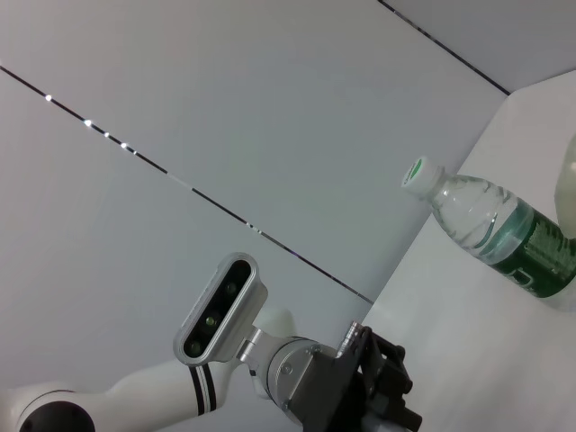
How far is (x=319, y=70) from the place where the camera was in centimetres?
85.0

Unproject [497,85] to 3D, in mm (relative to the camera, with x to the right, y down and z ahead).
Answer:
(323, -210, 875)

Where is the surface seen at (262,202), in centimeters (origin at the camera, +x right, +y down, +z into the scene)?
(-5.0, -2.3, 86.4)

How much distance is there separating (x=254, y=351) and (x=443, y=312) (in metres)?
0.306

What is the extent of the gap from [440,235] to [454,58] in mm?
289

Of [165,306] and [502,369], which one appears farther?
[165,306]

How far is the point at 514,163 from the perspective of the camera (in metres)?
0.719

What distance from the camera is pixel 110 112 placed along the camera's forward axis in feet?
2.713

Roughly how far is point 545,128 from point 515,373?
354 mm

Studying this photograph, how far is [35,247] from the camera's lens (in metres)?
0.832

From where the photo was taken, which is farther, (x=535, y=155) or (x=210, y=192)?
(x=210, y=192)

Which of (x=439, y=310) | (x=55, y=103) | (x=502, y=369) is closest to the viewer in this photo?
(x=502, y=369)

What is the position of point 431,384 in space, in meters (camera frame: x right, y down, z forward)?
(0.147, 0.179, 0.586)

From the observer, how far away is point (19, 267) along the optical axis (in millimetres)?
832

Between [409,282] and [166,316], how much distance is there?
0.381m

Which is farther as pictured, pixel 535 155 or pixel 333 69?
pixel 333 69

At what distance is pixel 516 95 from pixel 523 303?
43.8cm

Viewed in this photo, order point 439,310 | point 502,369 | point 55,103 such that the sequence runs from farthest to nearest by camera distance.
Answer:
point 55,103
point 439,310
point 502,369

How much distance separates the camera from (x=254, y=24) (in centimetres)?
83.4

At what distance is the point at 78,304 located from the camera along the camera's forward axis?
0.846m

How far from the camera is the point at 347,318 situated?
89.7cm

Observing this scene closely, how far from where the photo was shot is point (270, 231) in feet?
2.855

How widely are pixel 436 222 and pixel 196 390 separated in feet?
1.541
